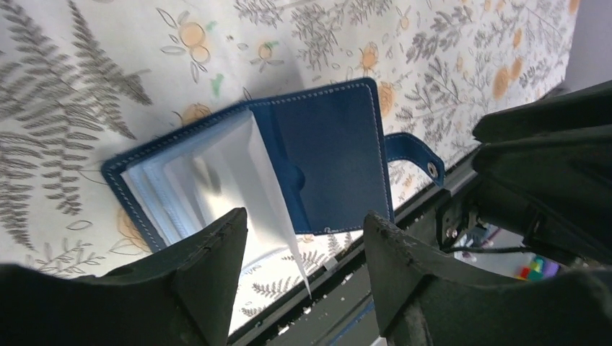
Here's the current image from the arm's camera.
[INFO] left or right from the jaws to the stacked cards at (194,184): Left.
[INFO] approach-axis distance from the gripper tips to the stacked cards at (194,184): 2.2 centimeters.
